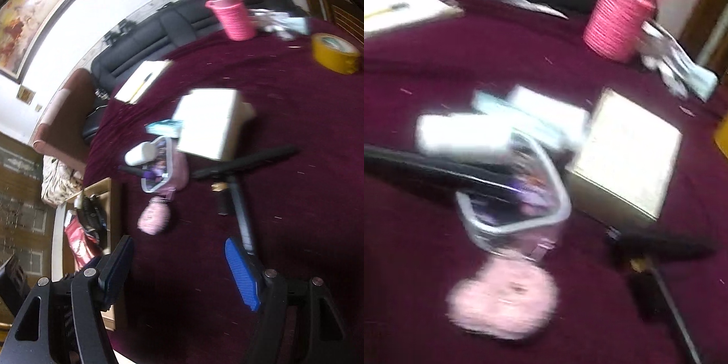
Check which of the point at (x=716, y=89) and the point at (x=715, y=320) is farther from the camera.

The point at (x=716, y=89)

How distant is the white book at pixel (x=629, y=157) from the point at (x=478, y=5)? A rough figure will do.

About 0.44 meters

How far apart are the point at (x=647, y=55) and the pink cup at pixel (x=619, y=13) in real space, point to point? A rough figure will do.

About 0.12 meters

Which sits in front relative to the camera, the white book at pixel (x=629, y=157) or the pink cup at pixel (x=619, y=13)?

The white book

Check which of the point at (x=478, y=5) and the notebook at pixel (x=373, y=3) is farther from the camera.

The point at (x=478, y=5)

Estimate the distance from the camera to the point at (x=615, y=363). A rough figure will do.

About 0.24 meters

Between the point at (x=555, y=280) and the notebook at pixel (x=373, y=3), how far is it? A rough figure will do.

About 0.46 meters

